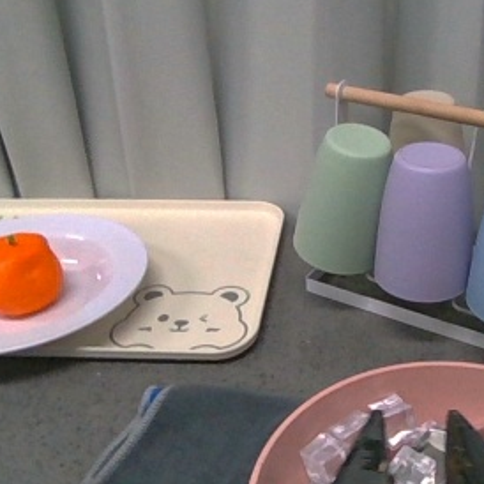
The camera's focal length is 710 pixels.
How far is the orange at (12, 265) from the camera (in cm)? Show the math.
Physical size ≈ 6.8 cm
Endpoints: (3, 238), (28, 313)
Size in pixels = sqrt((28 - 3)^2 + (313 - 238)^2) = 79 px
Depth = focal length * physical size / size in pixels = 710 * 6.8 / 79 = 61.1 cm
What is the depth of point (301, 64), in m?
0.683
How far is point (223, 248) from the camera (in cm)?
72.3
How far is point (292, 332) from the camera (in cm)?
60.9
